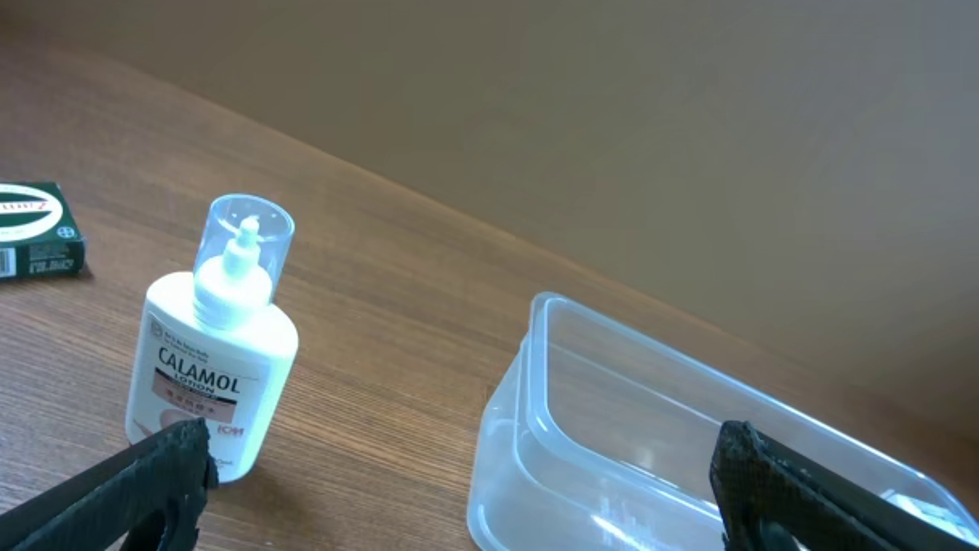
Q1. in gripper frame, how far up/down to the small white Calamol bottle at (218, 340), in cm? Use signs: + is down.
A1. 4.0

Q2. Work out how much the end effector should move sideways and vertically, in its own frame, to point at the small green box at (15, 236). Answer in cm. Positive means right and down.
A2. -24.1, 3.7

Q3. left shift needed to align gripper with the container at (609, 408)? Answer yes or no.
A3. No.

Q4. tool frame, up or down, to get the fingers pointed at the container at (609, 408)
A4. down

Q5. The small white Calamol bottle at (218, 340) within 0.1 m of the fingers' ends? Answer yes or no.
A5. No.

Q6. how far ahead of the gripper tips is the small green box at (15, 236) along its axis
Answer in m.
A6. 0.183

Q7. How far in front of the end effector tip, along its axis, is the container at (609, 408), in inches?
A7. 8.4

